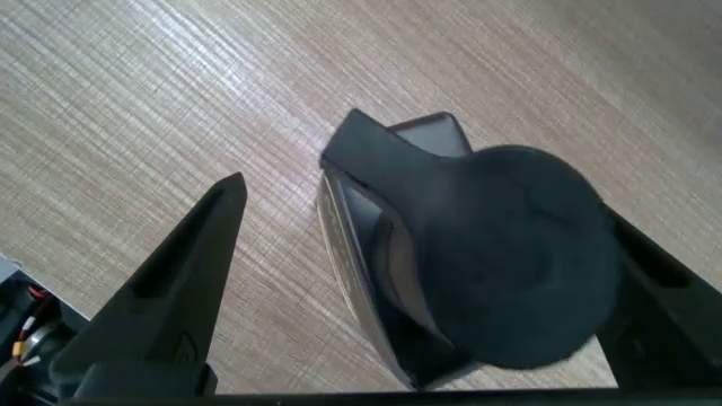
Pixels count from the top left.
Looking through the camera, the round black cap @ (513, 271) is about 0.048 m away.
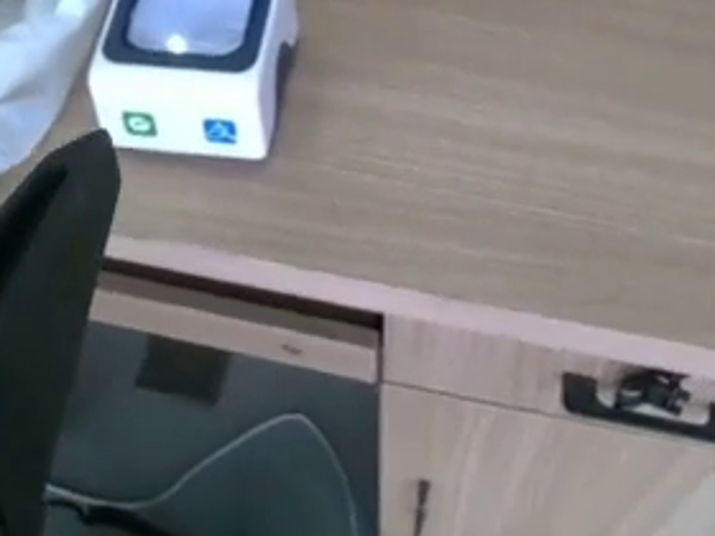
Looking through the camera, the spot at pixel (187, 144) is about 0.461 m away.
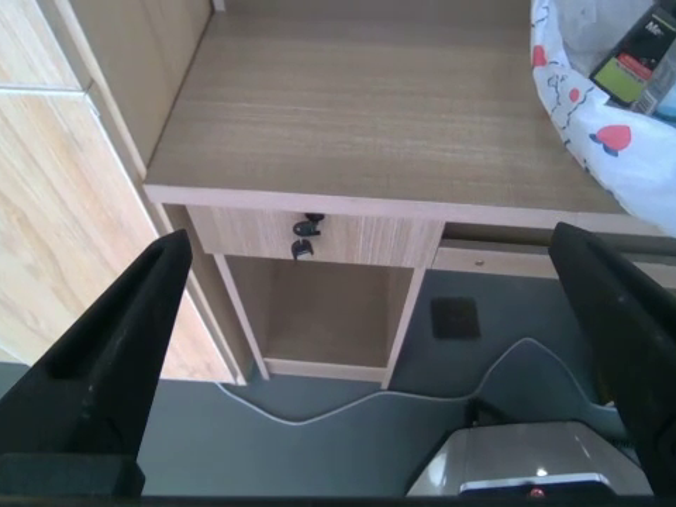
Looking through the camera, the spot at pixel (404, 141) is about 0.509 m away.
